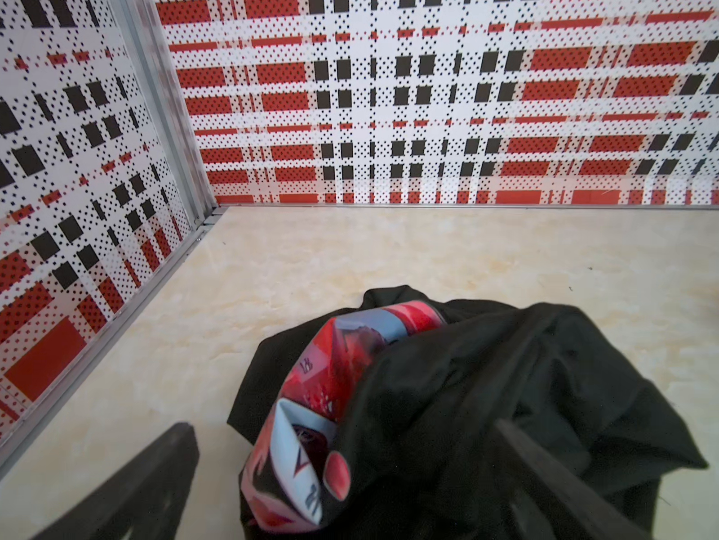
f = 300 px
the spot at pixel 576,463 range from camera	0.133m
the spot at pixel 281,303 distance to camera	0.308m
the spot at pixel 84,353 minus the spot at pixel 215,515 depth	0.147m
